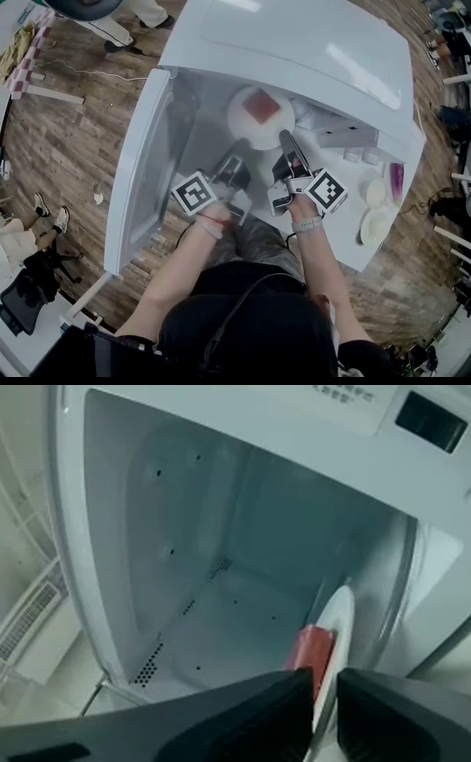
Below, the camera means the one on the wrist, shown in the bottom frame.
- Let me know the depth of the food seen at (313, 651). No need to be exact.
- 149mm.
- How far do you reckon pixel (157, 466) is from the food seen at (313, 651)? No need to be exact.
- 181mm.
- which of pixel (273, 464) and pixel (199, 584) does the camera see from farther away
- Pixel (199, 584).
